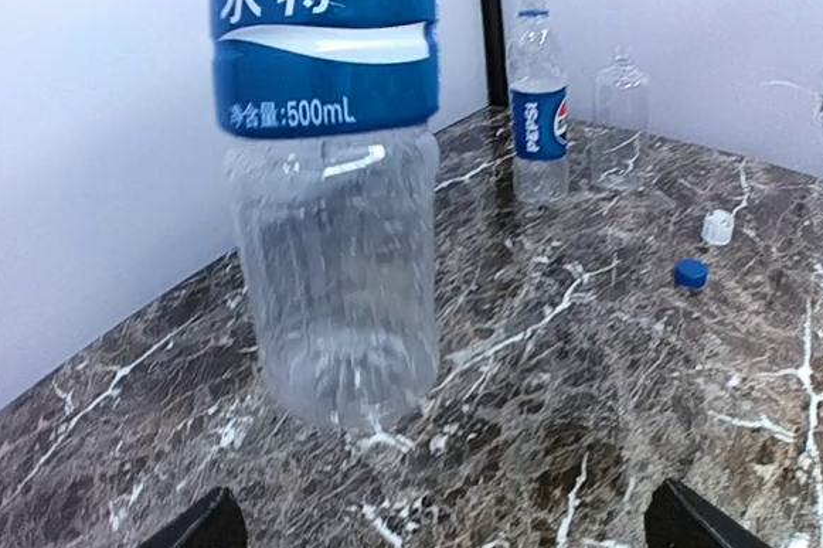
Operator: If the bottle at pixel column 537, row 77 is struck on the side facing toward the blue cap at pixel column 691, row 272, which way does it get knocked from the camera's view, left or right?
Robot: left
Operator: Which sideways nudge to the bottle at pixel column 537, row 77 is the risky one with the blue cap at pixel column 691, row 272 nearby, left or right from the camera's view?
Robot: right
